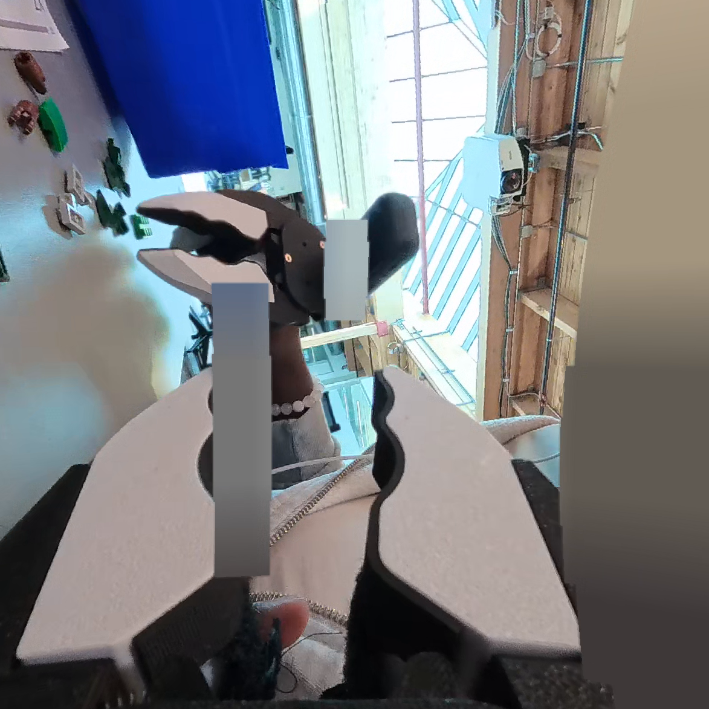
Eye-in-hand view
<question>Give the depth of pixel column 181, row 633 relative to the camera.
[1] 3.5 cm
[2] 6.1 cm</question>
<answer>2</answer>
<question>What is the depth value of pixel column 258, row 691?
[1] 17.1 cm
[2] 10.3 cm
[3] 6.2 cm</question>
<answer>1</answer>
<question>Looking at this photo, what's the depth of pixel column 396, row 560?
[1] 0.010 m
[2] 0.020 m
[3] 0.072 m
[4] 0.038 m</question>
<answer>3</answer>
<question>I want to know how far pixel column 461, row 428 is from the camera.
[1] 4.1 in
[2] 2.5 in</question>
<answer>1</answer>
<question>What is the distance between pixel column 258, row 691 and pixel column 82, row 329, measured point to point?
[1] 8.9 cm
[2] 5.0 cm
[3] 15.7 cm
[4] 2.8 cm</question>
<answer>3</answer>
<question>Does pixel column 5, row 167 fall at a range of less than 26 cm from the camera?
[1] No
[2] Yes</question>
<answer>2</answer>
